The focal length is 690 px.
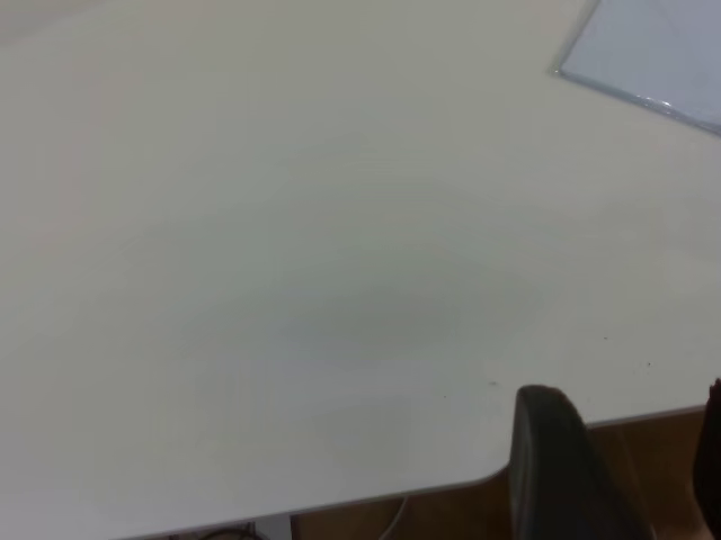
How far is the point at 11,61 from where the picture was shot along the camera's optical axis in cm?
63.0

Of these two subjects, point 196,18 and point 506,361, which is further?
point 196,18

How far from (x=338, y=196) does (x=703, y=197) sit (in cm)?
27.9

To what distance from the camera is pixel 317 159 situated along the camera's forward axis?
0.566 metres

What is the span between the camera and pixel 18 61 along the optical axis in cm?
63.0

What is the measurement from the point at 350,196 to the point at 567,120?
0.187 meters

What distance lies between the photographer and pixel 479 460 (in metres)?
0.461

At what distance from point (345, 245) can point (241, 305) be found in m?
0.091

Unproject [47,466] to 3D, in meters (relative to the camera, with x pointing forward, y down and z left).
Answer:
(0.478, 0.129, 0.219)

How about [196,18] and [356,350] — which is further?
[196,18]

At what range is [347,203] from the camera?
0.548 meters

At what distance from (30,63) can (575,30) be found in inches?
19.03

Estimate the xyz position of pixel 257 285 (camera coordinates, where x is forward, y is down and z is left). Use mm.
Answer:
(523, 5, 84)

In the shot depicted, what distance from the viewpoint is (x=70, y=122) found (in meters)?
0.597

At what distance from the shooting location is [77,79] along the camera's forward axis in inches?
24.25

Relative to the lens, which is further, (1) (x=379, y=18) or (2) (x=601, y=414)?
(1) (x=379, y=18)

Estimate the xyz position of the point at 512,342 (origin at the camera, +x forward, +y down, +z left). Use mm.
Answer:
(492, 46, -103)

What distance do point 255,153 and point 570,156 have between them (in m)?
0.255

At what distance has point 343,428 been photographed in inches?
18.70

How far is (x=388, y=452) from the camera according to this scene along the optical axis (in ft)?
1.530

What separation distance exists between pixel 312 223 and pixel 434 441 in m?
0.193
